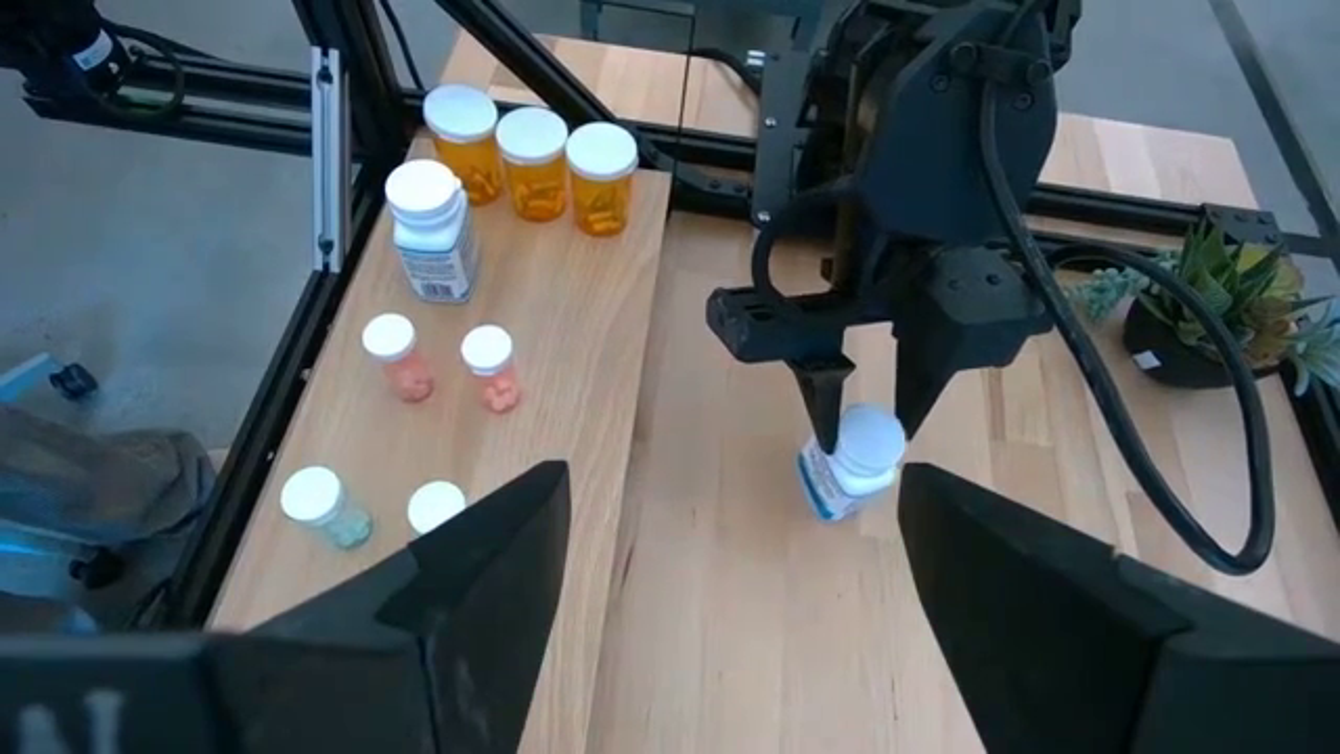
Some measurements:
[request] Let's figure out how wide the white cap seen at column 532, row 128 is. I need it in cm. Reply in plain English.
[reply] 4.3 cm or so.
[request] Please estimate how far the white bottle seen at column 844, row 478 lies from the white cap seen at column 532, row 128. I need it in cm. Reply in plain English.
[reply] Somewhere around 28.9 cm.
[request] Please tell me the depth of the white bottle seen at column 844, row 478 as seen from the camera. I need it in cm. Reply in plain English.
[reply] Roughly 37.9 cm from the viewpoint.
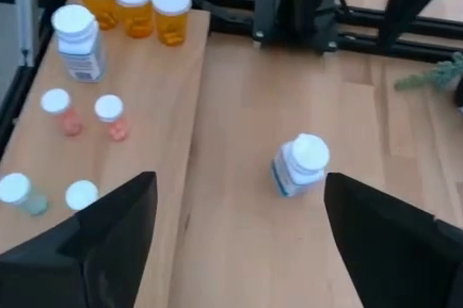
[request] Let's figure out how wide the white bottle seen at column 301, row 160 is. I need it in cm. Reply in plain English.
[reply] 5.2 cm or so.
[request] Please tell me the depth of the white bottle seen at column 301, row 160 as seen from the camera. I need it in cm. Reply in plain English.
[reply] Roughly 34.6 cm from the viewpoint.
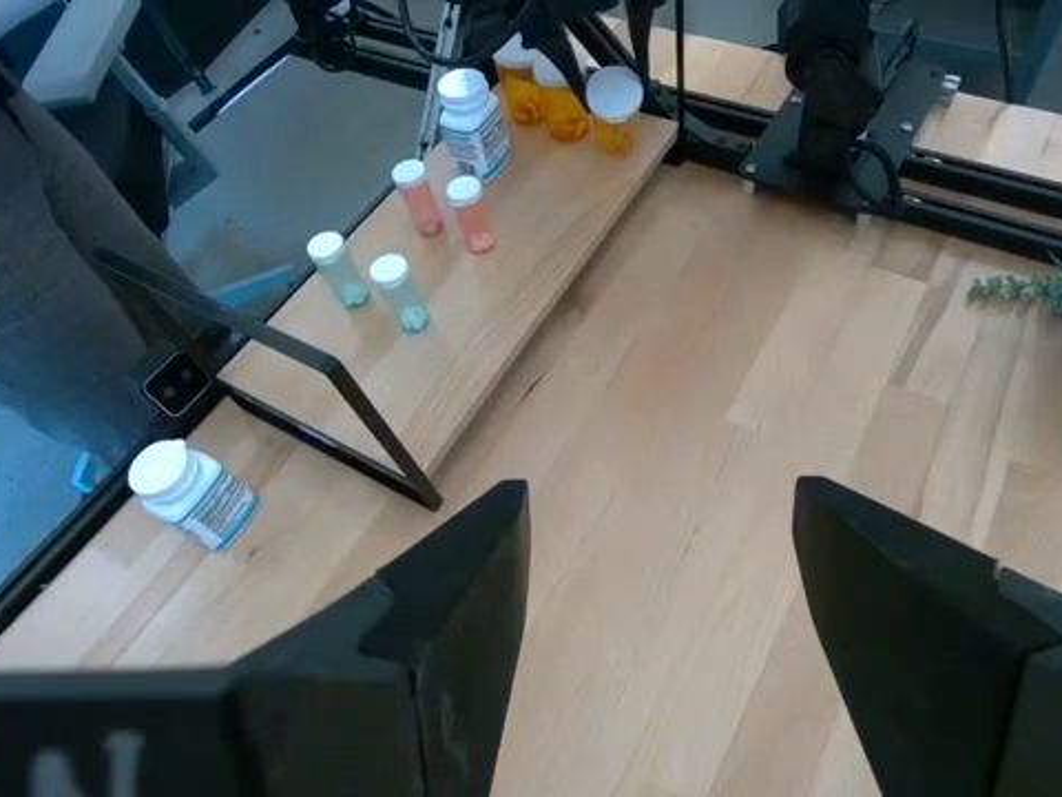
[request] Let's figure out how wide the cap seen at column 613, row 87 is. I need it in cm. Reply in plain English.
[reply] 4.5 cm or so.
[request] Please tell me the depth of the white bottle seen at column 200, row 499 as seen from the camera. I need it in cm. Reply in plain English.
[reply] Roughly 47.3 cm from the viewpoint.
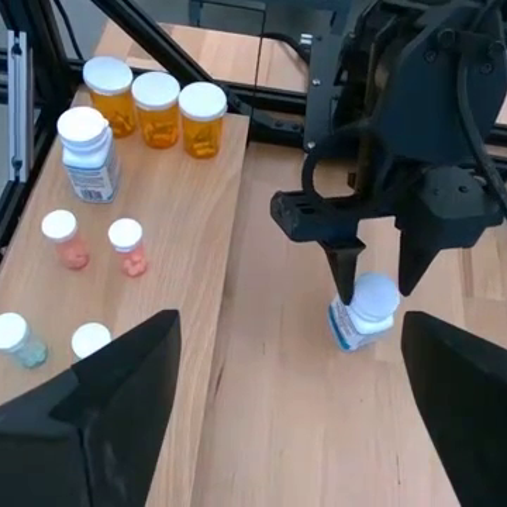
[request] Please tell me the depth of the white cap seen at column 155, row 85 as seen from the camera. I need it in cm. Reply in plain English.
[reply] Roughly 43.2 cm from the viewpoint.
